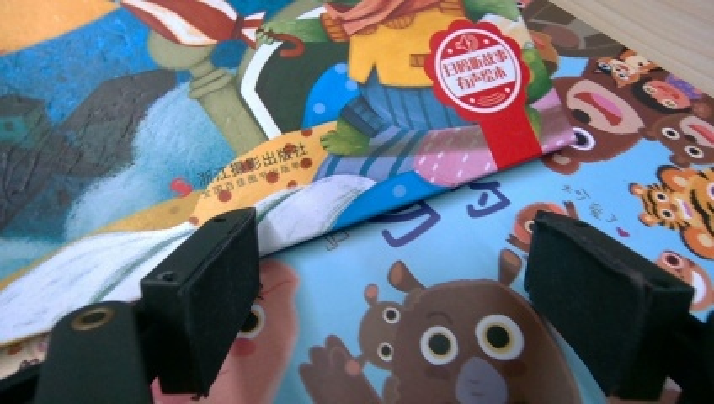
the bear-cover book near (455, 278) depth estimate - 10.2cm
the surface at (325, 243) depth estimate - 10.8cm
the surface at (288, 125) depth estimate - 10.5cm
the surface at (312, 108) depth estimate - 10.7cm
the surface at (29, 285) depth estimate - 8.6cm
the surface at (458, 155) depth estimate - 11.8cm
